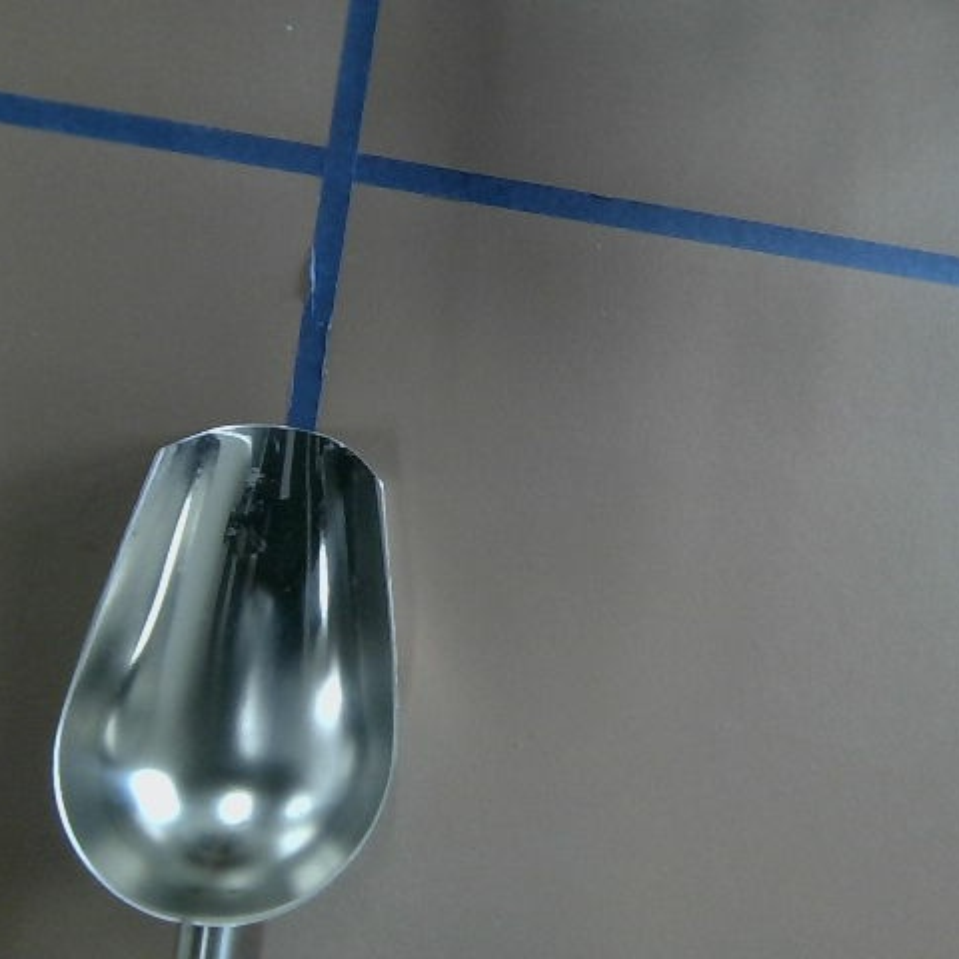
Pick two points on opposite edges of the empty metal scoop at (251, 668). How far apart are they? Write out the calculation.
Real size ~ 14.9 cm
Opposite edges: (168, 919), (328, 438)
Size in pixels = sqrt((328 - 168)**2 + (919 - 438)**2) = 507 px
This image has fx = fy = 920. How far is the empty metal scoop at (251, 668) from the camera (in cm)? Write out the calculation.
Depth = focal length * real size / size in pixels = 920 * 14.9 / 507 = 27.0 cm
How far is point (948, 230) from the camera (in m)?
0.325
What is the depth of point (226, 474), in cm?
29.3
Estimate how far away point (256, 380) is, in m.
0.307
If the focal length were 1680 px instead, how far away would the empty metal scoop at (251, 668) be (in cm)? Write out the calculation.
Depth = focal length * real size / size in pixels = 1680 * 14.9 / 507 = 49.4 cm
